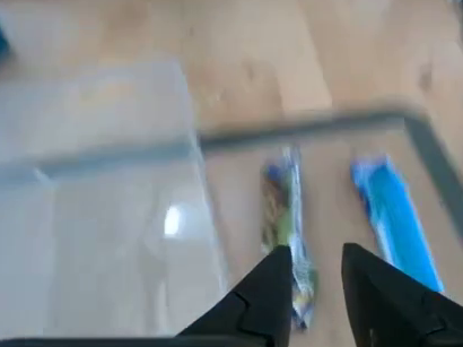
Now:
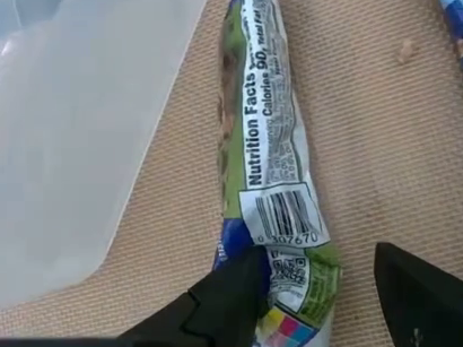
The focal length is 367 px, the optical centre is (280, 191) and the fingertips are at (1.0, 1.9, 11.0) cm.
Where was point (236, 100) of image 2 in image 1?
[288, 201]
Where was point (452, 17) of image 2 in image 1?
[360, 190]
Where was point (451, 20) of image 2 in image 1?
[359, 192]
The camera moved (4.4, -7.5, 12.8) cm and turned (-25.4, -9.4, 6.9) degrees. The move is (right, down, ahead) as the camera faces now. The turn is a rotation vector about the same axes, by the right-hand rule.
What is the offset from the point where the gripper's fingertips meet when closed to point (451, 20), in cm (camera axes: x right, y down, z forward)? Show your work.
Match in image 1: (359, 192)
Lens distortion: small
With the camera's turn undone = (359, 192) rotated by (25.4, 9.4, -6.9) degrees = (428, -3)
Parallax in x = 428 - 451 = -23 px
Pixels from centre = 428 - 280 = 148 px
Depth = (focal length × move right - pixels from centre × move ahead) / parallax = (367 × 4.4 - 148 × 12.8) / (-23) = (1614.8 - 1894.4) / (-23) = -279.6 / (-23) = 12.2 cm
Right of the camera = (x - centre x) × depth / focal length = (451 - 280) × 12.2 / 367 = 5.7 cm
Down from the camera = (y - centre y) × depth / focal length = (20 - 191) × 12.2 / 367 = -5.7 cm
Offset = (right, down, depth) - fingertips = (5.7, -5.7, 12.2) - (1.0, 1.9, 11.0) = (4.7, -7.6, 1.2) cm
Is that point where the fingertips would close? no
